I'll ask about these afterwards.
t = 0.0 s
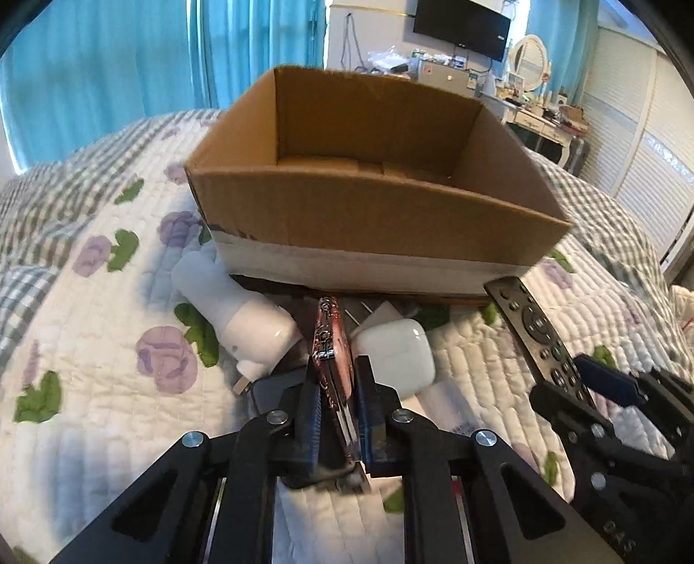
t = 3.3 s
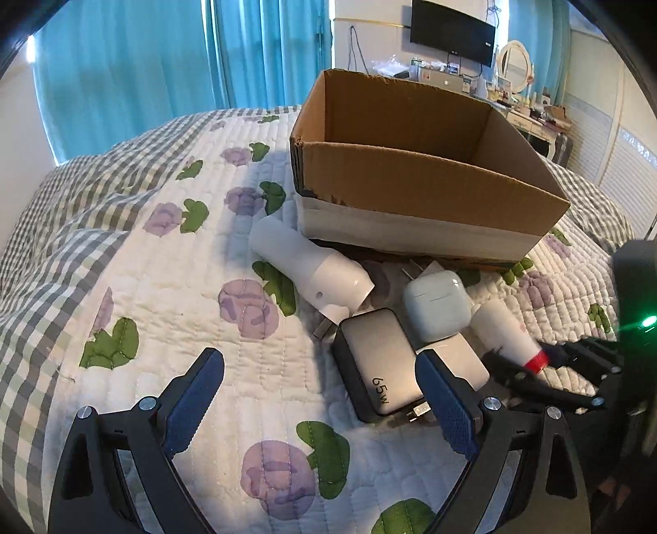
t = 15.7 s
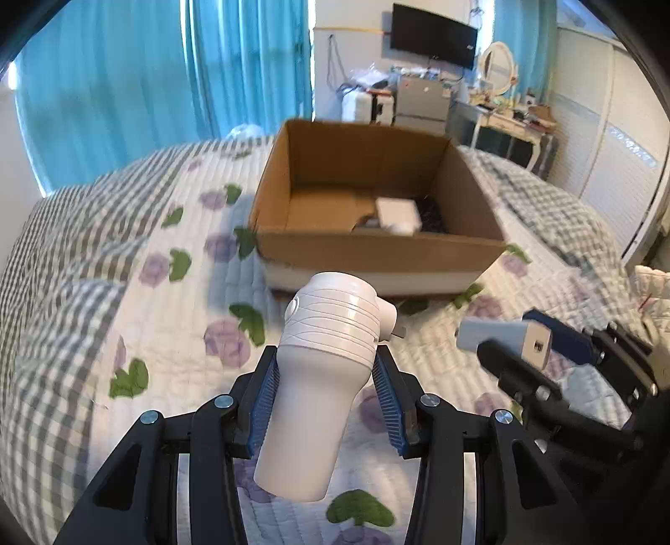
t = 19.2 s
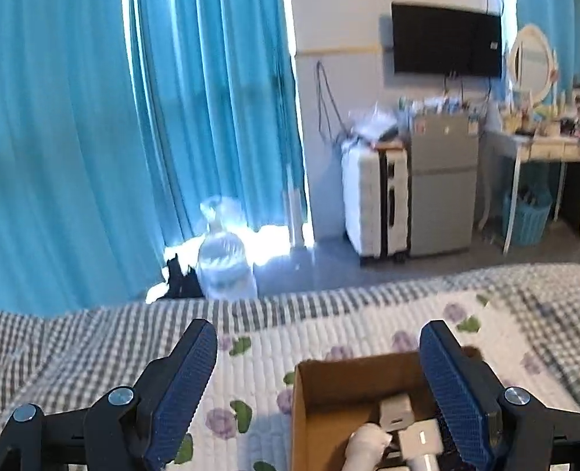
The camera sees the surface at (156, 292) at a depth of 1.849 meters.
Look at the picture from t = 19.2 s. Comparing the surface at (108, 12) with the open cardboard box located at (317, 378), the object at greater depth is the surface at (108, 12).
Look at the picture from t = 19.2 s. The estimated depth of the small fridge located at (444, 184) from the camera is 1.753 meters.
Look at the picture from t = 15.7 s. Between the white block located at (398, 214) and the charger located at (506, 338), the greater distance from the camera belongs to the white block.
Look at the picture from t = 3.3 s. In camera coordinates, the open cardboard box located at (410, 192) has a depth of 0.135 meters.
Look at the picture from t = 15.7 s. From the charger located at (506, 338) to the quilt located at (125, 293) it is 0.293 meters.
